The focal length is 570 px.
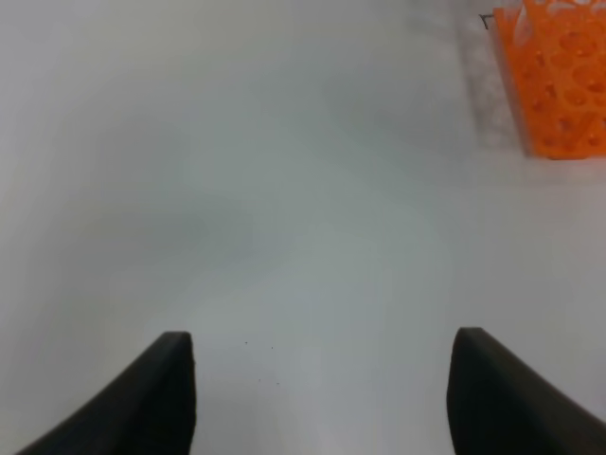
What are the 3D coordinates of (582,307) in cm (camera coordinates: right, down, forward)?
(18.6, 5.2, 39.3)

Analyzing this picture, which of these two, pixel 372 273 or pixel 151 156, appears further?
pixel 151 156

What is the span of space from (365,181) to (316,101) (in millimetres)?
89

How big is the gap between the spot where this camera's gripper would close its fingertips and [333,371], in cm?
24.8

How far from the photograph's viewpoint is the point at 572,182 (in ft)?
1.47

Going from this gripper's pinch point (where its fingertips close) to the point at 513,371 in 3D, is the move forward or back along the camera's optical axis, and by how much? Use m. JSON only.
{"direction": "back", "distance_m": 0.023}

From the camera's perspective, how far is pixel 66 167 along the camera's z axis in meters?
0.44

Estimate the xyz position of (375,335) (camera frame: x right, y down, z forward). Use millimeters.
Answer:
(44, 68, 378)

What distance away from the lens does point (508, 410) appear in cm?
9.4

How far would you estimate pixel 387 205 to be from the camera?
0.43 m

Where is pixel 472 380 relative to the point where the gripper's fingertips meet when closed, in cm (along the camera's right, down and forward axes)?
(2.8, -0.2, -1.5)

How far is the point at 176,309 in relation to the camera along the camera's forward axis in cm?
38.2

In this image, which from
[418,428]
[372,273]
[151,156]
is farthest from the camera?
[151,156]

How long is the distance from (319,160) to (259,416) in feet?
0.66

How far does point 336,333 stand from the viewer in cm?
37.7

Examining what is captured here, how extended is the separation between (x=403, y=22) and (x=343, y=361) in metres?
0.33

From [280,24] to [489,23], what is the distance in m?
0.19

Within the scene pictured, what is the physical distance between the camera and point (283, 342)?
37.3cm

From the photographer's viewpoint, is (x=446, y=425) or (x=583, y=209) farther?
(x=583, y=209)

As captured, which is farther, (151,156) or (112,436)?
(151,156)

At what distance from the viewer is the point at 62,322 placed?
0.38m

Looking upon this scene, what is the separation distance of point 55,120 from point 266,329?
0.25 m

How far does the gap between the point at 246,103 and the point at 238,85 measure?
2.2 cm

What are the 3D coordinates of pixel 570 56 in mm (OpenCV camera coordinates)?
(201, -134, 444)

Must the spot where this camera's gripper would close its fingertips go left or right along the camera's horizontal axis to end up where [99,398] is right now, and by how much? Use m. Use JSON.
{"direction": "left", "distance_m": 0.037}

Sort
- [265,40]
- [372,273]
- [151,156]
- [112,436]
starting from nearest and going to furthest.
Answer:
[112,436] → [372,273] → [151,156] → [265,40]

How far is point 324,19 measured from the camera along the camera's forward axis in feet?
1.76
